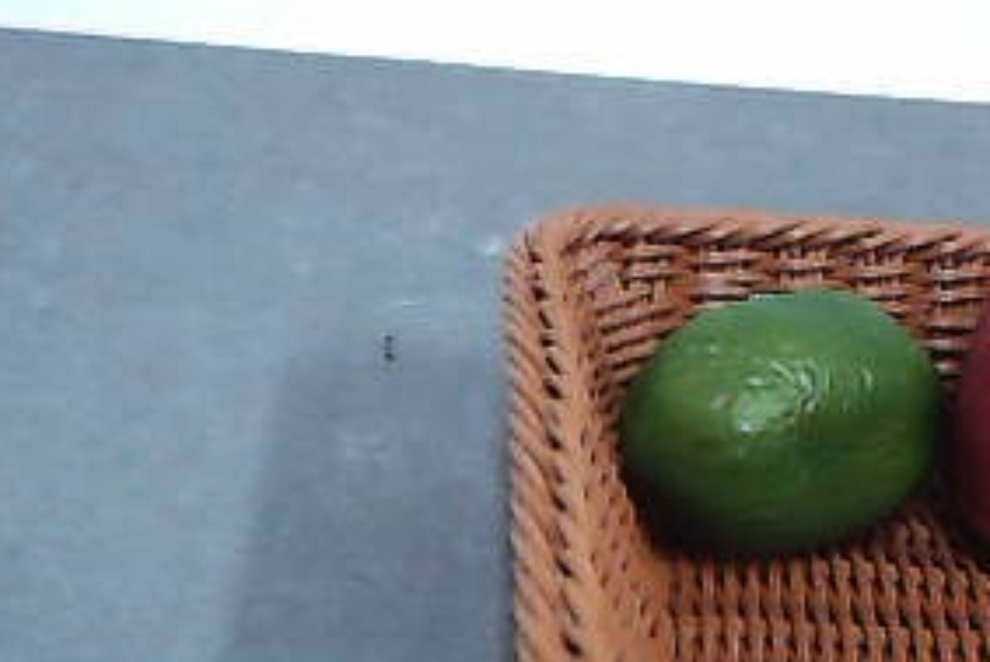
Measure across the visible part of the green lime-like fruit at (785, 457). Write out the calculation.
True size ≈ 5.7 cm
Opposite edges: (760, 295), (800, 551)
Size in pixels = √((800 − 760)² + (551 − 295)²) = 259 px
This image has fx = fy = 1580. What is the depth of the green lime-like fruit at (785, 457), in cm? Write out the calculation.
Depth = focal length × true size ÷ size in pixels = 1580 × 5.7 ÷ 259 = 34.8 cm
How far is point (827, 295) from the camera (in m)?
0.362
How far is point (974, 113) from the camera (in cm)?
72.5
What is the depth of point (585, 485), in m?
0.282
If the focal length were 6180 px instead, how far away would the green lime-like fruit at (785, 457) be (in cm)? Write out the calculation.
Depth = focal length × true size ÷ size in pixels = 6180 × 5.7 ÷ 259 = 136.0 cm
